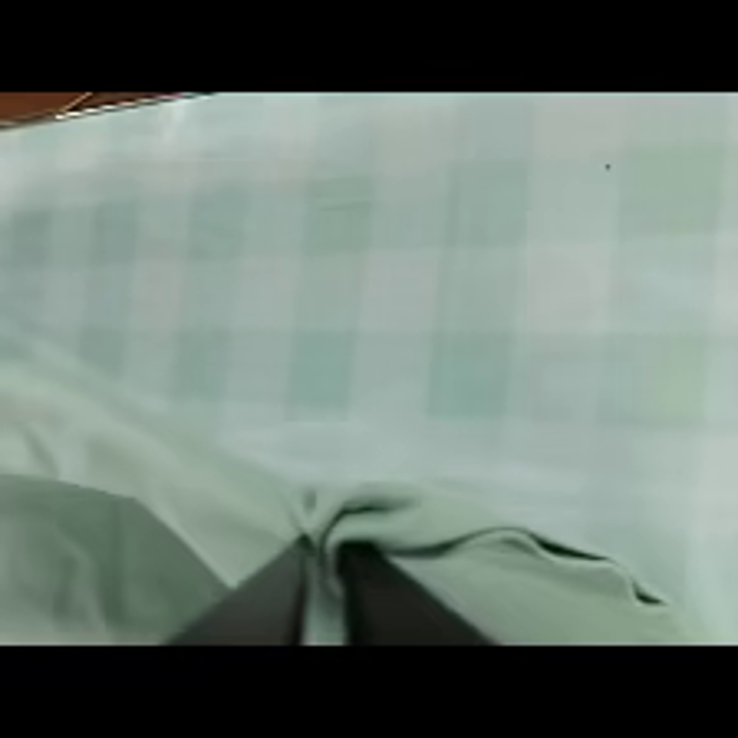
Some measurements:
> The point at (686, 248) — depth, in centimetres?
About 30.3 centimetres.
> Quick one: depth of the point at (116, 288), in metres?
Approximately 0.462 metres.
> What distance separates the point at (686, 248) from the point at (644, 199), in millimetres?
About 28 millimetres apart.
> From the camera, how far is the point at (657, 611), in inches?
Looks like 12.1 inches.
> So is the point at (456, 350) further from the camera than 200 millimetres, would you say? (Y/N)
Y
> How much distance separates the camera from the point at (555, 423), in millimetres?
Maybe 325 millimetres.
